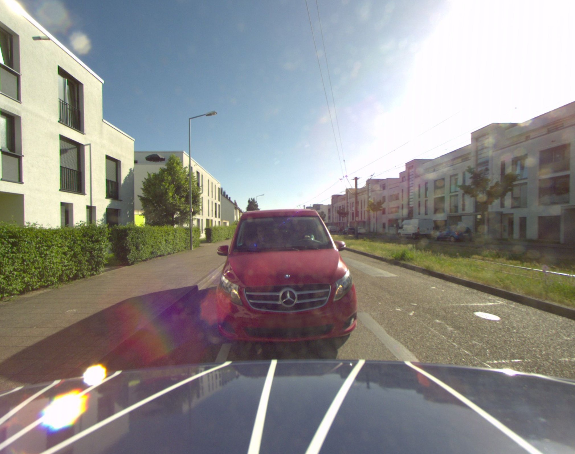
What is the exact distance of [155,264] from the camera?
34.8ft

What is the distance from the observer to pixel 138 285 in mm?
6884

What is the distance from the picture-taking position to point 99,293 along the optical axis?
5.98m

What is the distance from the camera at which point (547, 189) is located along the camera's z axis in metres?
25.9

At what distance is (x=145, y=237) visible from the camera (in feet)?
33.6

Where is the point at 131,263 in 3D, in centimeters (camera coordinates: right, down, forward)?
(-594, 140, 952)

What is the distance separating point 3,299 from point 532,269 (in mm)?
15388

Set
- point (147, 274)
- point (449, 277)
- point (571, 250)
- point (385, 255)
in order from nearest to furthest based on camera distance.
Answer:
point (449, 277) → point (147, 274) → point (385, 255) → point (571, 250)

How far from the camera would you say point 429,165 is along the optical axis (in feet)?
147

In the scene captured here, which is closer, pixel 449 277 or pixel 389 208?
pixel 449 277

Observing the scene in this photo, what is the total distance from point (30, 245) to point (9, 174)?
17.7 ft

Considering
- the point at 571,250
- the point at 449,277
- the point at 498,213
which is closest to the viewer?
the point at 449,277

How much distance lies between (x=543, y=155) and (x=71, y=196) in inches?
1464

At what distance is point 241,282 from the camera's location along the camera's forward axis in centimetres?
320

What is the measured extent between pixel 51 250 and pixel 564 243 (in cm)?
3034

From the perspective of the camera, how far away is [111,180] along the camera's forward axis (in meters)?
14.2

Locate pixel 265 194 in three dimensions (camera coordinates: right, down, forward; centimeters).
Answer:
(-524, -723, 5792)

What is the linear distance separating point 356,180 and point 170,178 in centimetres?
2102

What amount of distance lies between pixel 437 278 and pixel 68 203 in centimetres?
1430

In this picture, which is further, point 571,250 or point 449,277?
point 571,250

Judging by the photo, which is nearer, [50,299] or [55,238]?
[50,299]

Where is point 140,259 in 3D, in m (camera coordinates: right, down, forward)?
(-5.91, 1.29, 10.04)

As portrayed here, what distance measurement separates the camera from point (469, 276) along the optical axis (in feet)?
23.6
